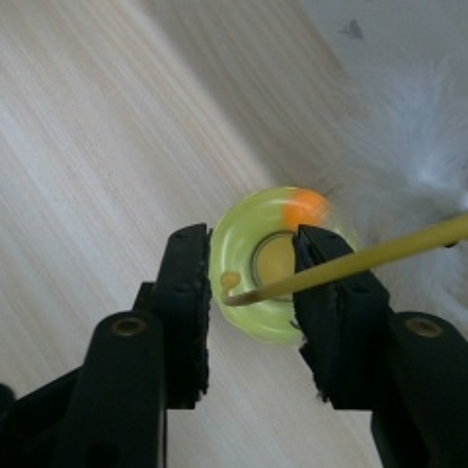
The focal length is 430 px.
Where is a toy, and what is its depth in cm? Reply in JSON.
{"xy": [246, 264], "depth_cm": 22.9}
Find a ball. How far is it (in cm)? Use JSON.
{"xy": [305, 207], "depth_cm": 23.0}
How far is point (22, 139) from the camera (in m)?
0.289
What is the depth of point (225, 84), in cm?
28.0
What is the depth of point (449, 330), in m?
0.072
